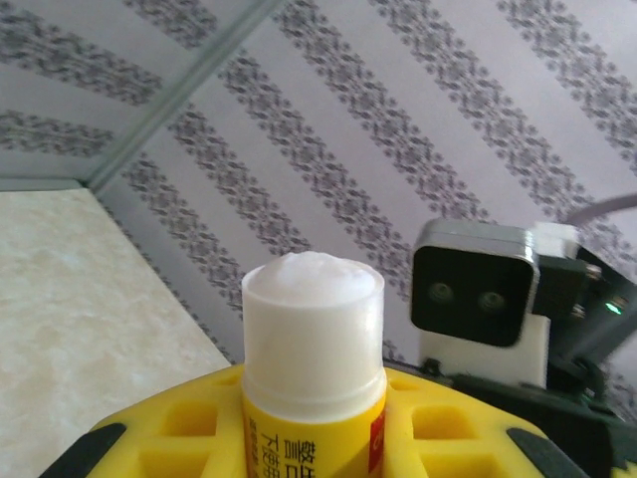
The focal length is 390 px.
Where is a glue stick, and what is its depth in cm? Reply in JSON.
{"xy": [315, 378], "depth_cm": 5.7}
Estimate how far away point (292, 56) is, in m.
0.666
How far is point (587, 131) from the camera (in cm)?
59.9
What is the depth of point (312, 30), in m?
0.653
